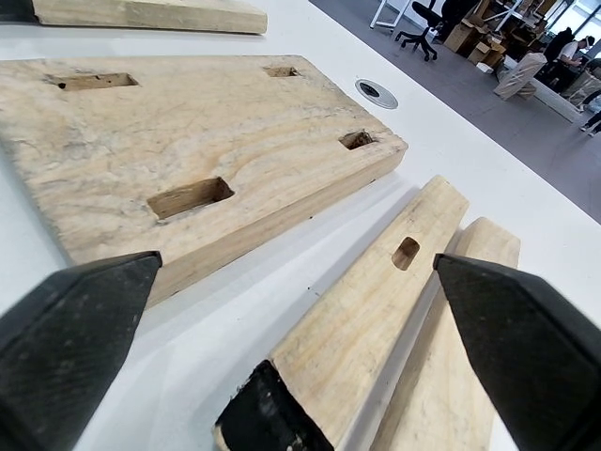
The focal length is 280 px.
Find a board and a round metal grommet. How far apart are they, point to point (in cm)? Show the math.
Board: at (305, 395), depth ≈ 9.5 cm
Round metal grommet: at (370, 89), depth ≈ 34.4 cm
Gap across the image ≈ 24.9 cm
Depth gap = 34.4 − 9.5 = 24.9 cm
Straight-line distance = √(gap across the image² + depth gap²) = √(24.9² + 24.9²) = 35.2 cm
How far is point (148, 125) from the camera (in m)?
0.140
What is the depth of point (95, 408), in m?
0.063
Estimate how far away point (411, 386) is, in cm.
11.6
